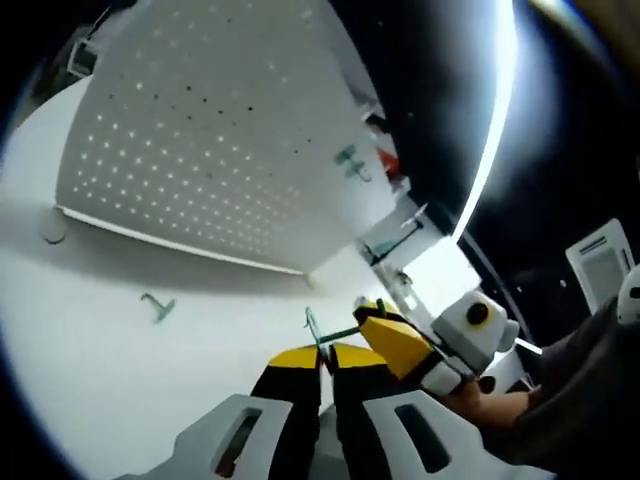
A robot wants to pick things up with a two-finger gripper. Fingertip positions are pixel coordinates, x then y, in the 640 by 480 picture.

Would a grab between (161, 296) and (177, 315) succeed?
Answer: Yes

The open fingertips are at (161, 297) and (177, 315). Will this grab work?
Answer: Yes

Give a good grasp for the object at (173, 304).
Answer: [[163, 297], [176, 314]]

